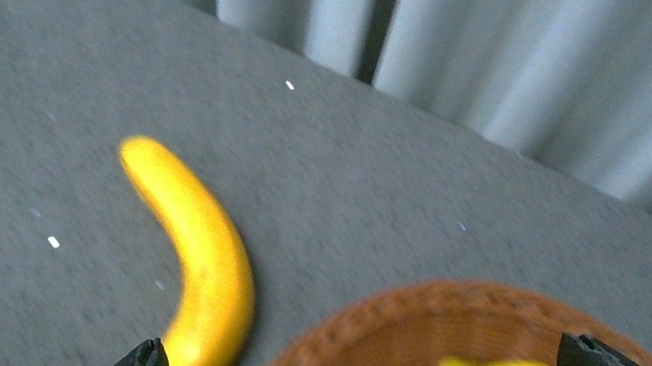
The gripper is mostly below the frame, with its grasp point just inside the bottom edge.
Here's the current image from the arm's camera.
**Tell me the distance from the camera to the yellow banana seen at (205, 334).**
Approximately 254 mm

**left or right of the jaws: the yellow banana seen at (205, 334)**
Left

